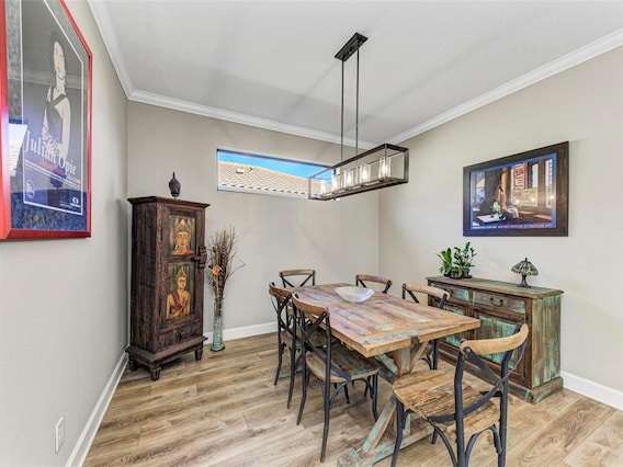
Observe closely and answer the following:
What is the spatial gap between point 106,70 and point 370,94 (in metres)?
2.47

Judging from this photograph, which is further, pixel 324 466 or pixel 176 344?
pixel 176 344

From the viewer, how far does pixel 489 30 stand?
2.04 metres

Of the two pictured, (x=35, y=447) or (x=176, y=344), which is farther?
(x=176, y=344)

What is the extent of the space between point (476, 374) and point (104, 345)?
10.8ft

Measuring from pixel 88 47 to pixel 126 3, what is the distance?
0.49 metres

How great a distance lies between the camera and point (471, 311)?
262 centimetres

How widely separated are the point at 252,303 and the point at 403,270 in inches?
90.6

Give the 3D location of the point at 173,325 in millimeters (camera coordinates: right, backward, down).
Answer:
(-1335, -2592, 891)

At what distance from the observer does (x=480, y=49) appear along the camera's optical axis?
225 cm

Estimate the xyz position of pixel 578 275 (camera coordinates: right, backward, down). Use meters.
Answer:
(2.33, -2.29, 0.37)

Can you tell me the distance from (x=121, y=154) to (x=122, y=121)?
35 cm

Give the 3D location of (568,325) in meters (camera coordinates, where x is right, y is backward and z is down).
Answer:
(2.30, -2.35, 0.82)

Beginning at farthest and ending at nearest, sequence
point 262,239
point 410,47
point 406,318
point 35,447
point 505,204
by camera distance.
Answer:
point 262,239
point 505,204
point 410,47
point 406,318
point 35,447

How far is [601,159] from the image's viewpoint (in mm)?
2198

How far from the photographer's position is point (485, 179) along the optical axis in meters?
2.99

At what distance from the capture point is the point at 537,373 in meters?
2.19

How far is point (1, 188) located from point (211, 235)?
2.45 meters

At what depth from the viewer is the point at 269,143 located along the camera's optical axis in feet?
12.2

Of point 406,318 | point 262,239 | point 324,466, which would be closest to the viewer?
point 324,466

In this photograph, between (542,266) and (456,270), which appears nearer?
(542,266)

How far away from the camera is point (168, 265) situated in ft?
8.35

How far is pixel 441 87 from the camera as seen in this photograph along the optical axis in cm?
283
